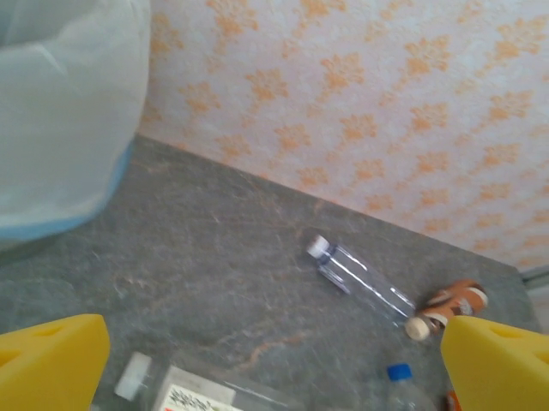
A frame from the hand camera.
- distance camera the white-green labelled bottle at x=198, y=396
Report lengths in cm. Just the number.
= 32.4
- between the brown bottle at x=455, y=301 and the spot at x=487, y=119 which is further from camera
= brown bottle at x=455, y=301
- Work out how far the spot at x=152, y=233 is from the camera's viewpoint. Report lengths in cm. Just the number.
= 43.7
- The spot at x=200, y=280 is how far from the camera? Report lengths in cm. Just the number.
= 43.4
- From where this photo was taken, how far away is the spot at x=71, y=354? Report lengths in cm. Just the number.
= 7.9
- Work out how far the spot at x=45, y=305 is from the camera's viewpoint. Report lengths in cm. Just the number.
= 34.8
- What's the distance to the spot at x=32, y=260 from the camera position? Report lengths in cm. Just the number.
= 36.2
